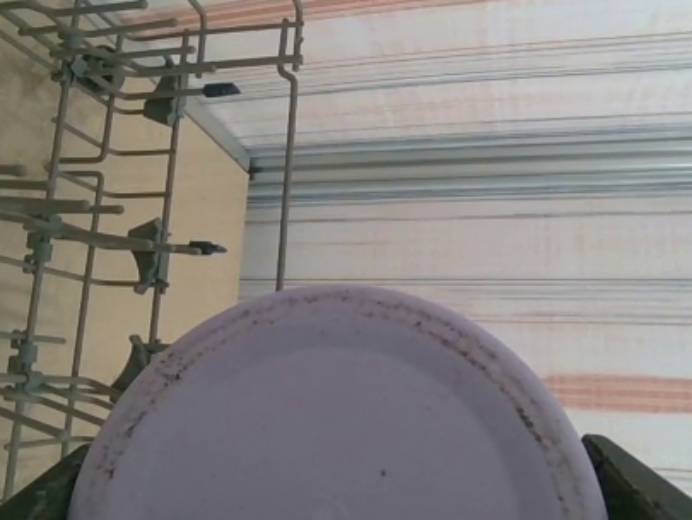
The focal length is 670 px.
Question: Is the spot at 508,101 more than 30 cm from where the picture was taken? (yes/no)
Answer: Yes.

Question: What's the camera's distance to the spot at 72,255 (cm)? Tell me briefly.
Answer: From the viewpoint of this photo, the spot at 72,255 is 45.7 cm away.

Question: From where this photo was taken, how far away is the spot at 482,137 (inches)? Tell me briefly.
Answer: The range from the camera to the spot at 482,137 is 29.3 in.

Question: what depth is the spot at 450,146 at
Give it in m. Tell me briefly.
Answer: The range from the camera to the spot at 450,146 is 0.763 m.

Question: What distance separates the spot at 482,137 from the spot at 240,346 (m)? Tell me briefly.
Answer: The distance of the spot at 482,137 from the spot at 240,346 is about 0.693 m.

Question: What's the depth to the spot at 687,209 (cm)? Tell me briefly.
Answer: Relative to the camera, the spot at 687,209 sits at a depth of 71.9 cm.

